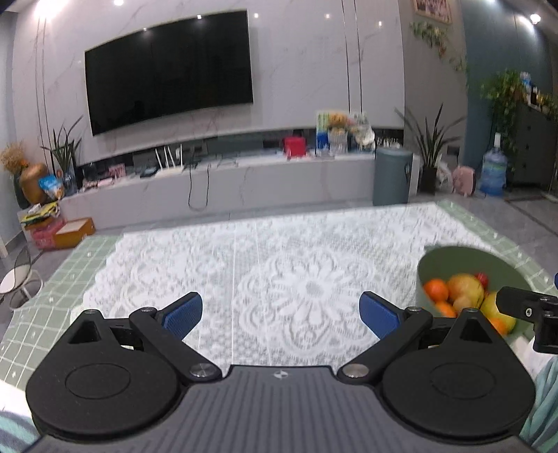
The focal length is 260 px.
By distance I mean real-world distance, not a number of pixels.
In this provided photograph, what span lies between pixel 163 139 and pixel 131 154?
303 mm

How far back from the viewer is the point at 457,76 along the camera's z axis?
158.4 centimetres

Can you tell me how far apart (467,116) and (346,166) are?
1451 millimetres

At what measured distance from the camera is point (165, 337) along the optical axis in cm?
7.5

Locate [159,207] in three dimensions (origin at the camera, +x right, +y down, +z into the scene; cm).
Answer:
(-80.4, -17.3, 161.3)

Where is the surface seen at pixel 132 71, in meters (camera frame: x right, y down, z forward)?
(-0.998, -1.095, 1.297)

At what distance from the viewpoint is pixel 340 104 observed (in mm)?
1697

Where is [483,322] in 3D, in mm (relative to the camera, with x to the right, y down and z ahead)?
(78, 35, 72)

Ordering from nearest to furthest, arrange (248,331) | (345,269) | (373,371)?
1. (373,371)
2. (248,331)
3. (345,269)

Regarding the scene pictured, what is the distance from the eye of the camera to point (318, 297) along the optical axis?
1.287 ft

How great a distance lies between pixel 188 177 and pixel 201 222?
0.299 metres

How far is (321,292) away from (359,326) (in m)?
0.089

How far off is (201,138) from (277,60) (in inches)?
30.38

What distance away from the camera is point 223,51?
1.345m

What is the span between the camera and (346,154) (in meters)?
1.712

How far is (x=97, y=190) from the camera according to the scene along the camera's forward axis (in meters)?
1.501

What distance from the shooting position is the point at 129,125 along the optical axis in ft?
5.055

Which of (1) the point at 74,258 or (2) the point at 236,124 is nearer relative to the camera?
(1) the point at 74,258

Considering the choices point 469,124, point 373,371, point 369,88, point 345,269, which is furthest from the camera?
point 469,124

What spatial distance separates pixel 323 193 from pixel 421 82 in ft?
4.246

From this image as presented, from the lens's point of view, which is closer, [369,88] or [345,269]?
[345,269]

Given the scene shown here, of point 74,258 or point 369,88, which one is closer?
point 74,258

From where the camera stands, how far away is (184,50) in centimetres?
129.8
